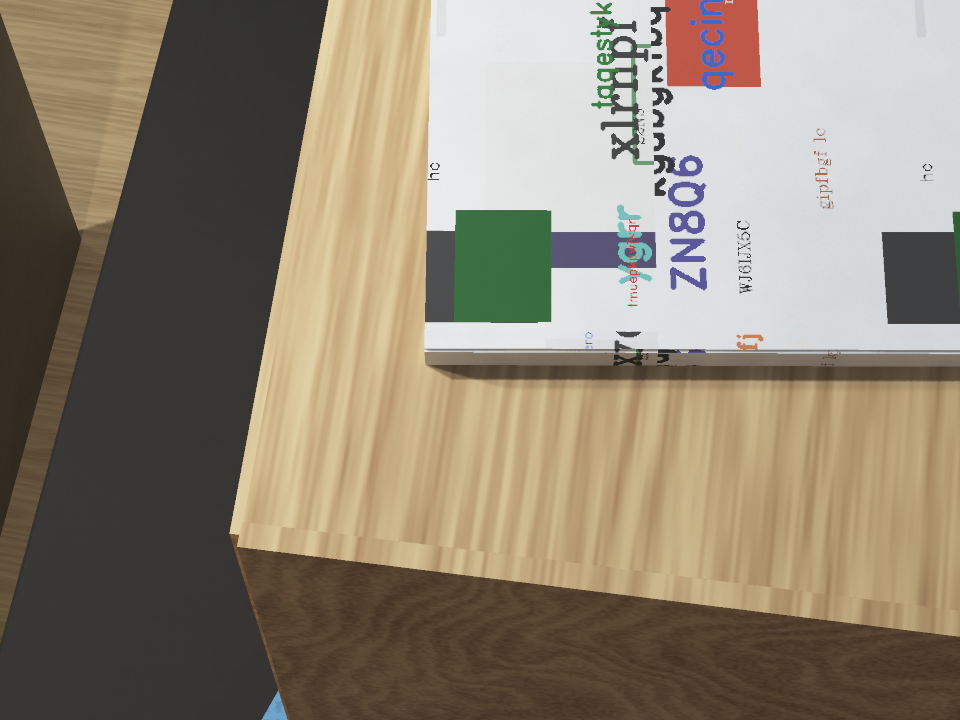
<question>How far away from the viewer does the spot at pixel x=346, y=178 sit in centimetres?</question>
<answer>89.2 cm</answer>
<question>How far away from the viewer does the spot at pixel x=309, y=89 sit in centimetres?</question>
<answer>135.0 cm</answer>
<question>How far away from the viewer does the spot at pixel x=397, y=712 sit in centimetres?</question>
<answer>100.4 cm</answer>
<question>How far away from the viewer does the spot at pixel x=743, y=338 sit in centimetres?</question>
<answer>85.1 cm</answer>
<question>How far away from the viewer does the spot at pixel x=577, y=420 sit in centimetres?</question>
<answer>85.2 cm</answer>
